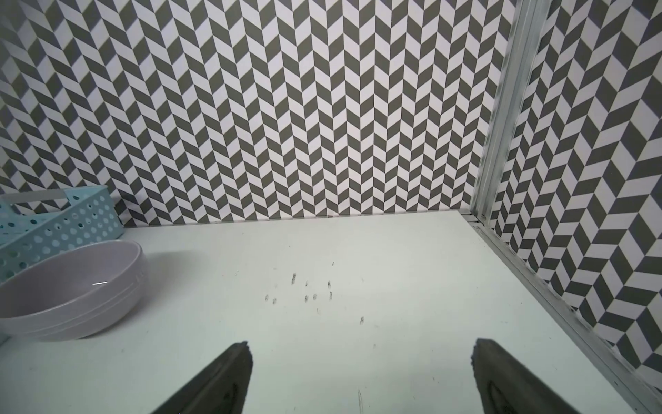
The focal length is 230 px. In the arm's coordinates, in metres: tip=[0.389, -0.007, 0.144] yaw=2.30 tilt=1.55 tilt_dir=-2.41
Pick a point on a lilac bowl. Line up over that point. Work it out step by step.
Lilac bowl: at (71, 287)
Going straight down, the gripper lands: below the picture
Offset right in the picture ≈ -0.348 m
Offset up in the picture ≈ 0.155 m
Picture right, in the arm's axes = (cos(yaw), sin(yaw)) = (cos(2.30), sin(2.30)) = (-0.666, 0.746)
Picture up, in the arm's axes = (-sin(yaw), cos(yaw)) = (-0.746, -0.666)
Move = offset right × picture right + offset up × picture up = -0.348 × (-0.666, 0.746) + 0.155 × (-0.746, -0.666) = (0.116, -0.363) m
Goal = tip + move = (0.389, -0.007) + (0.116, -0.363) = (0.505, -0.370) m
Distance to move = √(0.116² + (-0.363)²) = 0.381 m
Already lined up (within 0.02 m)? 0.381 ≥ 0.02, so no
